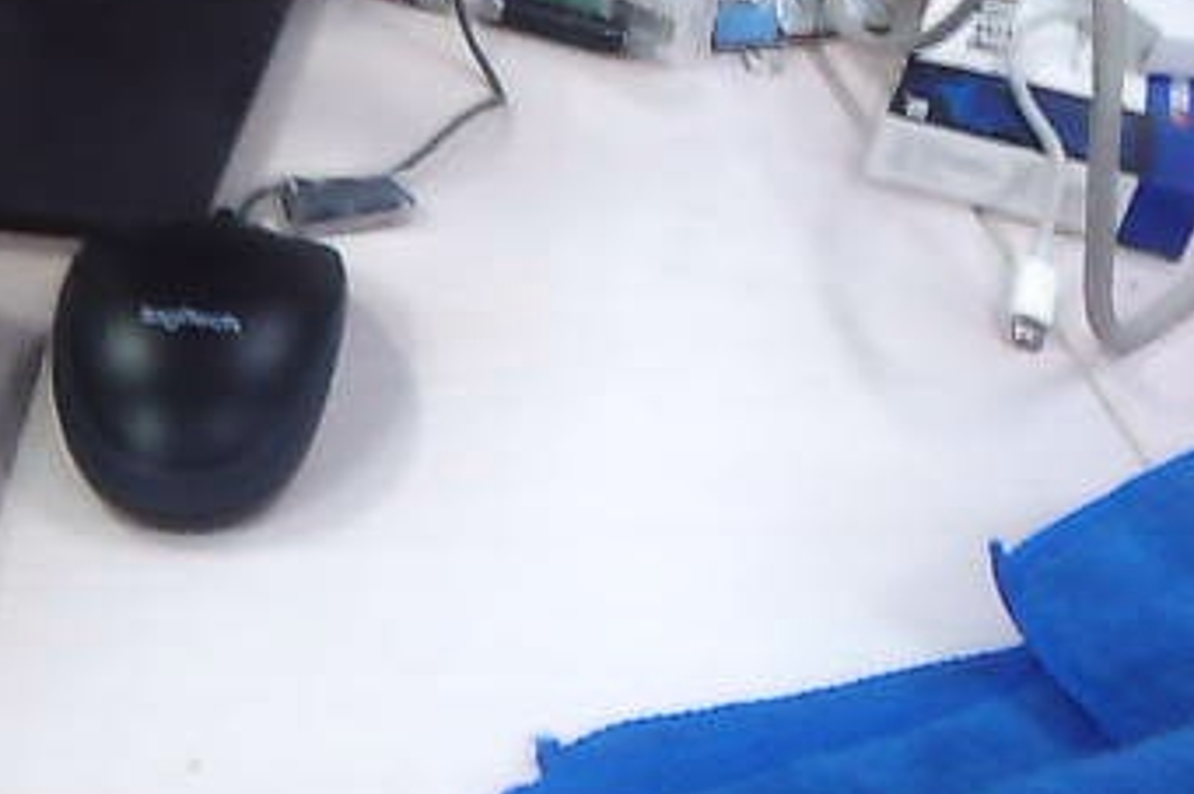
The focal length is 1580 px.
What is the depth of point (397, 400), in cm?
37.4
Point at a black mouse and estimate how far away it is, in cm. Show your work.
Location: (194, 351)
Endpoints: (54, 335), (323, 402)
Span in pixels = sqrt((323 - 54)^2 + (402 - 335)^2) = 277 px
True span: about 5.7 cm
Distance = focal length * true span / span in pixels = 1580 * 5.7 / 277 = 32.5 cm
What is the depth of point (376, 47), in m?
0.539
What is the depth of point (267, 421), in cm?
32.2
